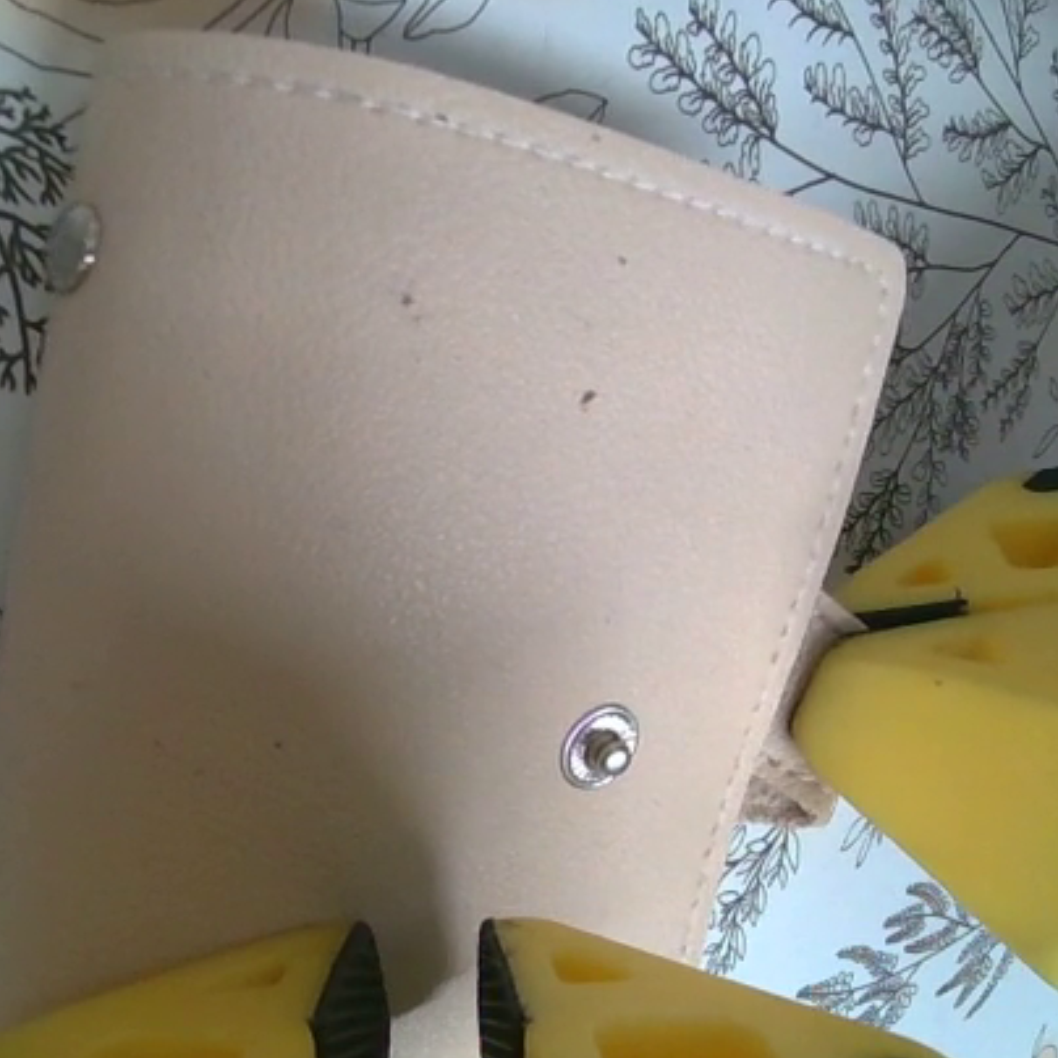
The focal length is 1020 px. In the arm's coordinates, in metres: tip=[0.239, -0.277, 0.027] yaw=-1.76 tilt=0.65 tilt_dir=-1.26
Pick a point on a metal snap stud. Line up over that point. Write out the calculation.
Metal snap stud: pixel (598, 750)
Where the gripper would land: (418, 959)
Offset right in the picture ≈ 0.017 m
Offset up in the picture ≈ 0.018 m
Picture right, in the arm's axes = (cos(yaw), sin(yaw)) = (cos(-1.76), sin(-1.76)) = (-0.188, -0.982)
Picture up, in the arm's axes = (-sin(yaw), cos(yaw)) = (0.982, -0.188)
Move = offset right · picture right + offset up · picture up = 0.017 · (-0.188, -0.982) + 0.018 · (0.982, -0.188) = (0.014, -0.020) m
Target = tip + move = (0.239, -0.277) + (0.014, -0.020) = (0.253, -0.297) m
Distance to move = √(0.014² + (-0.020)²) = 0.024 m
Already lined up (within 0.02 m)? 0.024 ≥ 0.02, so no
